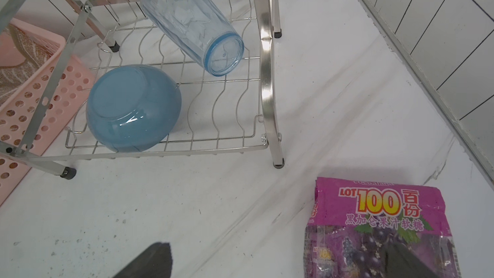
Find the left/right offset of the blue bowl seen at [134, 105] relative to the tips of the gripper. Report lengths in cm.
16.9 cm to the left
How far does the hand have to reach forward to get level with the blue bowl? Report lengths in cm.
17.6 cm
